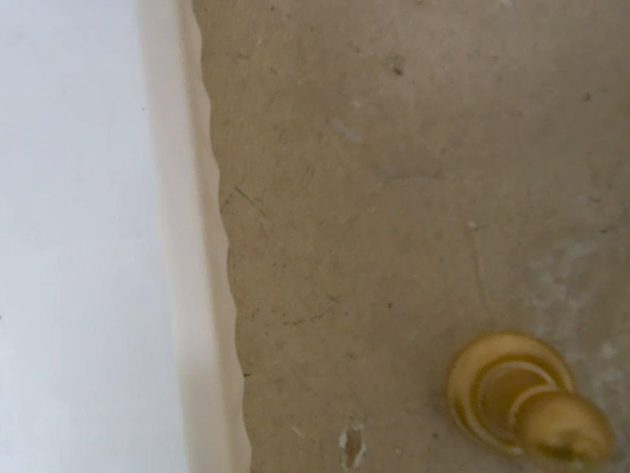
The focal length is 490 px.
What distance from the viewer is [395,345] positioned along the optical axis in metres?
0.123

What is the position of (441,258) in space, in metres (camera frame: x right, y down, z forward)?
(0.029, 0.005, 0.125)

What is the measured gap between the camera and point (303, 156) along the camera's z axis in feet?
0.417

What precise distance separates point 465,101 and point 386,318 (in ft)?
0.167

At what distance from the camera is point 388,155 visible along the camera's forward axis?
12.7 centimetres

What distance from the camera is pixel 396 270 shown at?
0.409ft

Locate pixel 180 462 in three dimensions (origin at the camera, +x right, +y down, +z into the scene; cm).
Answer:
(-3.5, 5.5, 12.0)

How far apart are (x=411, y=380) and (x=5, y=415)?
4.33 inches

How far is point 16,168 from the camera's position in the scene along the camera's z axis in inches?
4.87

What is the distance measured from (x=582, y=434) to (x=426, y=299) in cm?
4.5

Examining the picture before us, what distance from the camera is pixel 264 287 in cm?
12.5

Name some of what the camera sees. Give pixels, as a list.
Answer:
- storage box (204, 220)

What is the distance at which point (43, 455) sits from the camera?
0.393ft

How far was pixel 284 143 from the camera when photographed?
0.127 m
